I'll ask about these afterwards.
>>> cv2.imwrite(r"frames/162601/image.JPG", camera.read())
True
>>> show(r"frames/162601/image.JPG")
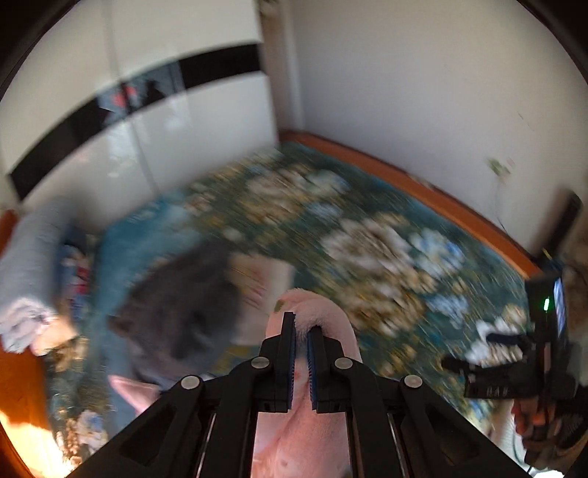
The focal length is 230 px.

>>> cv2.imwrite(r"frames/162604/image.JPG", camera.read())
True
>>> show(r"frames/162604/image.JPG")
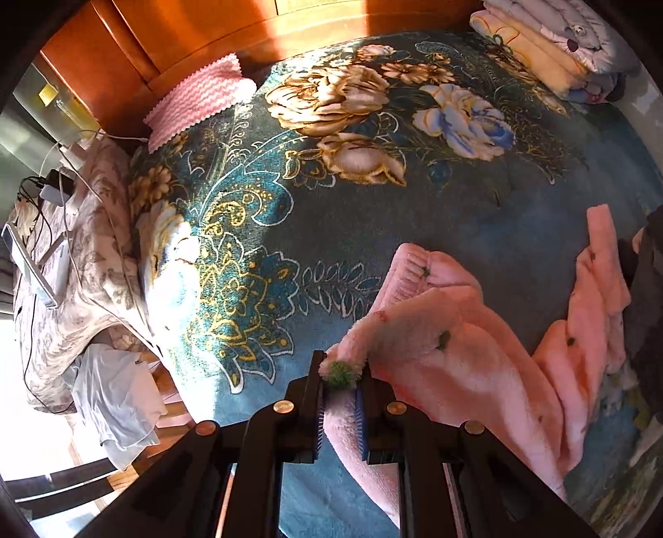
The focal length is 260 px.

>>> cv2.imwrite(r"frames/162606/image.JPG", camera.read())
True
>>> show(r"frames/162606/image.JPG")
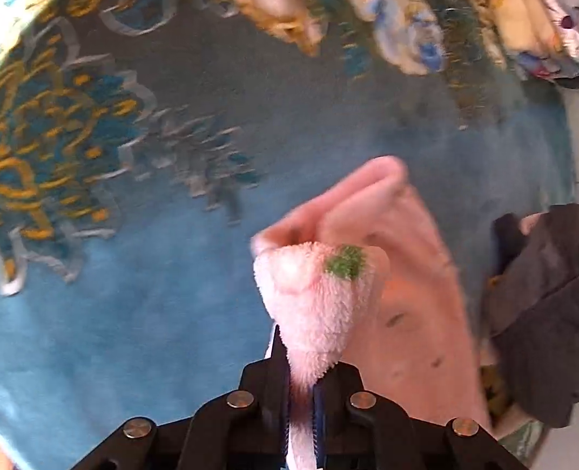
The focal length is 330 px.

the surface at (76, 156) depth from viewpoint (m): 0.176
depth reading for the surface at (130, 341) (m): 0.196
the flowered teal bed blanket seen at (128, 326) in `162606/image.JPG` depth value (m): 0.196
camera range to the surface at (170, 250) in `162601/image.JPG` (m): 0.850
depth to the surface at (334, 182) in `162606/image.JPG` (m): 0.293
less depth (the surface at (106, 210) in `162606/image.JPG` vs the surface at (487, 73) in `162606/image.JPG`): surface at (106, 210) in `162606/image.JPG`
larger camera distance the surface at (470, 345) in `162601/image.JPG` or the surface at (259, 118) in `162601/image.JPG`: surface at (259, 118) in `162601/image.JPG`
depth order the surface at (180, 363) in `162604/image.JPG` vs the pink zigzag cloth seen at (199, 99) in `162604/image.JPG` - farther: pink zigzag cloth seen at (199, 99) in `162604/image.JPG`
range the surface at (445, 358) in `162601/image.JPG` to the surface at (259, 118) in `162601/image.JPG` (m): 1.811
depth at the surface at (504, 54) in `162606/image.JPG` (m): 0.564
